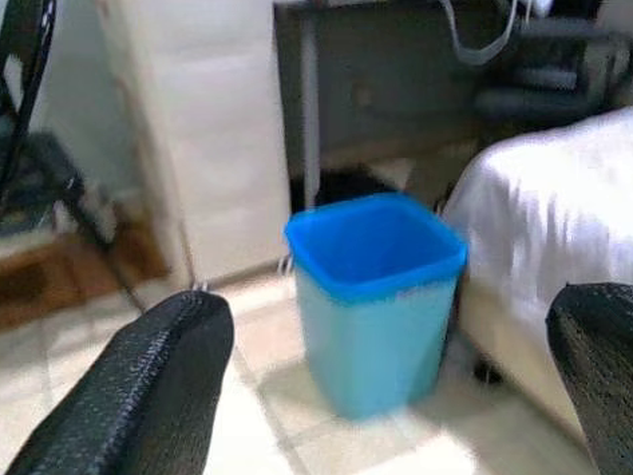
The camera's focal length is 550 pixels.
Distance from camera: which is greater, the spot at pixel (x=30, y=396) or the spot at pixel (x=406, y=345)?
The spot at pixel (x=30, y=396).
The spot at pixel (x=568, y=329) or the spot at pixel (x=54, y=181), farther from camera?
The spot at pixel (x=54, y=181).
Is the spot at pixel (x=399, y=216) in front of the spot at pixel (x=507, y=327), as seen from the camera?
Nope.
